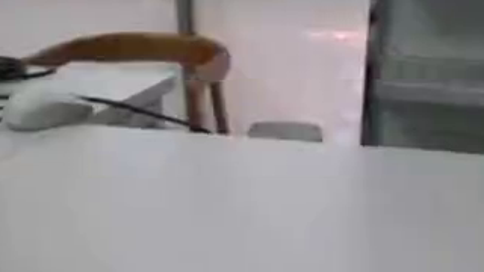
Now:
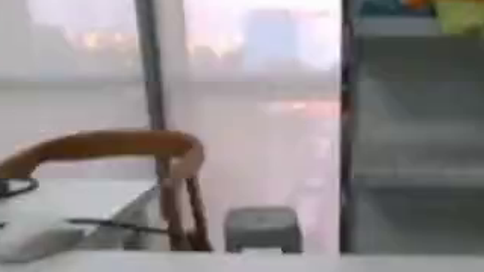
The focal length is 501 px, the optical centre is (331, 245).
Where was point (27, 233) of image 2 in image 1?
[35, 102]
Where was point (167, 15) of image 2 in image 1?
out of view
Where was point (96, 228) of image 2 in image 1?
[107, 107]
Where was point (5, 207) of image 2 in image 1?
[20, 86]
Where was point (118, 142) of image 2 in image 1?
[144, 46]
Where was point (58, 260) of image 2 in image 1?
[64, 130]
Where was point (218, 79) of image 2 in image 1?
out of view
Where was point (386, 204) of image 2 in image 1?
[413, 126]
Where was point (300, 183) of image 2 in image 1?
[327, 101]
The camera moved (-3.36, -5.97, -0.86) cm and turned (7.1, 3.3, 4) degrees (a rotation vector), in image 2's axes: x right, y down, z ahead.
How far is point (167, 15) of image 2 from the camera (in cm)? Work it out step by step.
In image 1: out of view, so can't triangulate
Depth by eye ≈ 171.7 cm
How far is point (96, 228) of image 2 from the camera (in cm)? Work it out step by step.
In image 1: (107, 107)
Lens distortion: small
Corrected for the turn = (107, 107) rotated by (-7.1, -3.3, -4) degrees = (70, 186)
Shift in y = 186 - 228 = -42 px
Pixels from centre = 186 - 245 = -59 px
Depth = (focal length × move down - pixels from centre × move ahead) / shift = (501 × (-5.97) - (-59) × (-0.86)) / (-42) = (-2990.97 - 50.74) / (-42) = -3041.71 / (-42) = 72.4 cm
